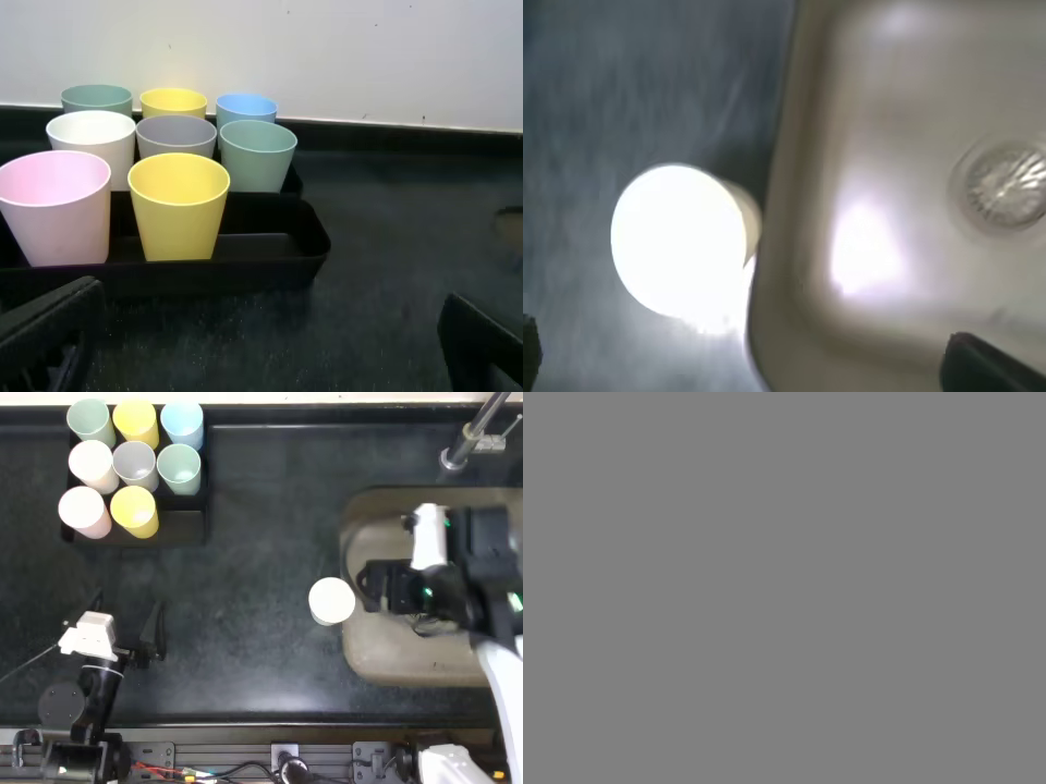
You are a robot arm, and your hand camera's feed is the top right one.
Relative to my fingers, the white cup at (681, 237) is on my left.
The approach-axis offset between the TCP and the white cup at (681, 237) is 0.093 metres.
